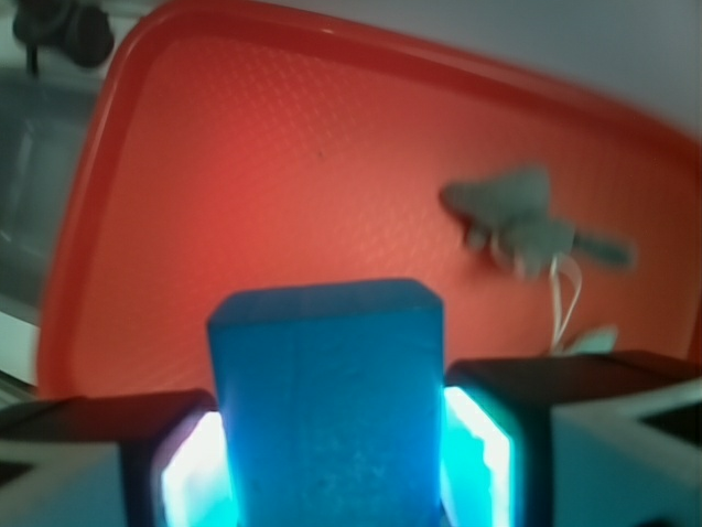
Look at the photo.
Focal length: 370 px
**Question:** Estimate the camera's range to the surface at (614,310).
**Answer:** 0.207 meters

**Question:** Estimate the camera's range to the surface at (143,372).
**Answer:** 0.216 meters

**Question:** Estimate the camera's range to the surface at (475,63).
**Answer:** 0.202 meters

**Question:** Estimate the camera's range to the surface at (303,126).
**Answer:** 0.211 meters

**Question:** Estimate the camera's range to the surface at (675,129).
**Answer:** 0.204 meters

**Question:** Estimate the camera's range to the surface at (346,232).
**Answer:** 0.211 meters

